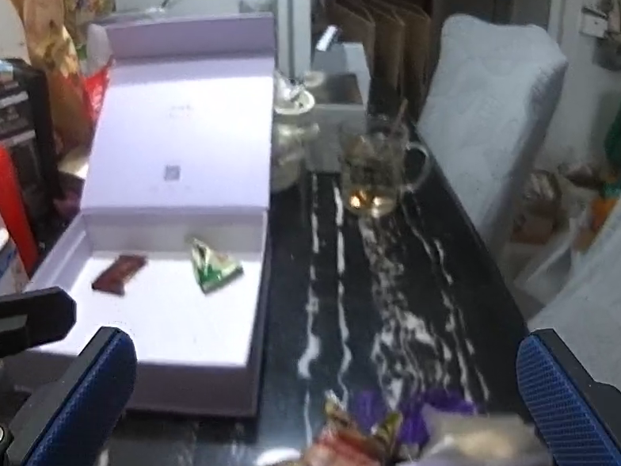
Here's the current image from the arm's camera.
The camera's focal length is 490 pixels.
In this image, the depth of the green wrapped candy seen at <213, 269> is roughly 49 centimetres.
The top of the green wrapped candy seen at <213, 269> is 3 centimetres above the table.
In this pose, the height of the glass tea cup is 11 centimetres.
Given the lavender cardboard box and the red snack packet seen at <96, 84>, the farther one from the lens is the red snack packet.
